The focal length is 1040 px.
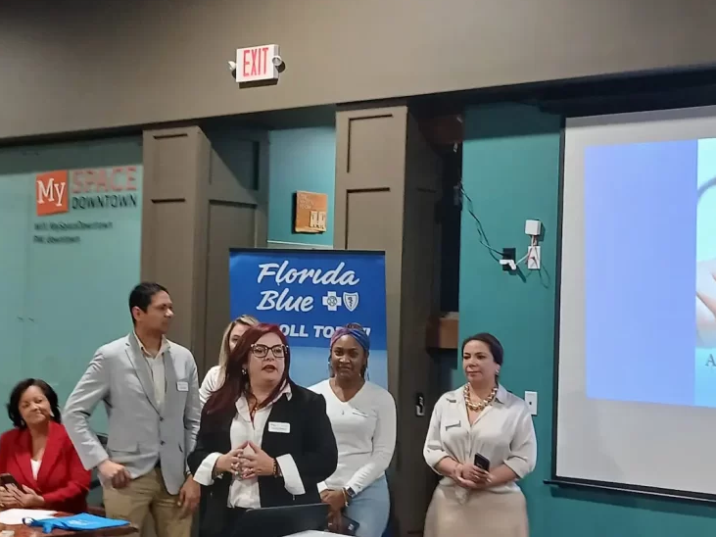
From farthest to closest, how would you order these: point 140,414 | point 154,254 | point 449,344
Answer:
point 154,254
point 449,344
point 140,414

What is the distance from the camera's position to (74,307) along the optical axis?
6.60m

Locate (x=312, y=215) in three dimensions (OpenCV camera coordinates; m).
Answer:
(-0.28, -0.33, 6.53)

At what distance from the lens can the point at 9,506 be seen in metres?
4.24

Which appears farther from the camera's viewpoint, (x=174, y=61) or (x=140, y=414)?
(x=174, y=61)

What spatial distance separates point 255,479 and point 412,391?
1.35m

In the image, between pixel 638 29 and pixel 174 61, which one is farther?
pixel 174 61

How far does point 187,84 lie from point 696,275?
3.00 m

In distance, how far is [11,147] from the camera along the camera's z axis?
7.10 meters

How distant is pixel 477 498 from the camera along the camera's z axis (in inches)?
163

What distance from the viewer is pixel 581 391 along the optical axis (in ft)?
14.7

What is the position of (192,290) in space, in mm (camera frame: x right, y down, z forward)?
(-929, 124, 5796)

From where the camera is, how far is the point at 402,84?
494cm

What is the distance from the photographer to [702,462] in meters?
4.19

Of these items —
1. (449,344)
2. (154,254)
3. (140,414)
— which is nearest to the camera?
(140,414)

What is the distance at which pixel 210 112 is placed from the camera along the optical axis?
5711 millimetres

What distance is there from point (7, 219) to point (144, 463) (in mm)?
3416

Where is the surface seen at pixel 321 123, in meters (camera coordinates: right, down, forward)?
(-0.20, -0.81, 5.82)

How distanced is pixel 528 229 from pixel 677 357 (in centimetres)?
86

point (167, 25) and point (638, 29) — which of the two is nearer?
point (638, 29)

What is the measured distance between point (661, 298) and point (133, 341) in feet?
7.21

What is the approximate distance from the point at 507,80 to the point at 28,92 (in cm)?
352

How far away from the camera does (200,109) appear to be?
576 cm
